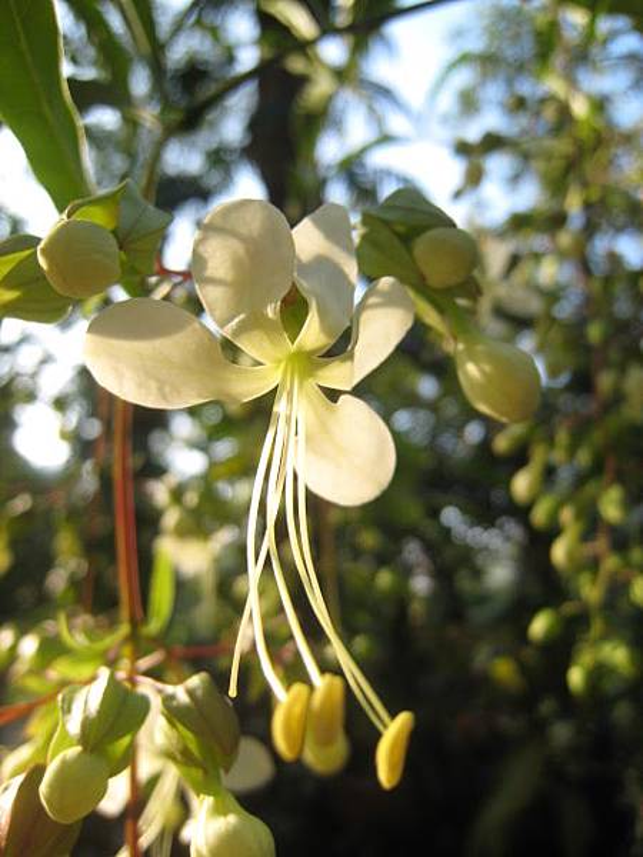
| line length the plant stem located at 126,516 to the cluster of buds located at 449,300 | 4.1 cm |
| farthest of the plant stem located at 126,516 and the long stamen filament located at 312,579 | The plant stem |
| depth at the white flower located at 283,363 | 13.0 cm |
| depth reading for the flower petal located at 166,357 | 12.1 cm |
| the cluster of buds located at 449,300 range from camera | 13.3 cm |
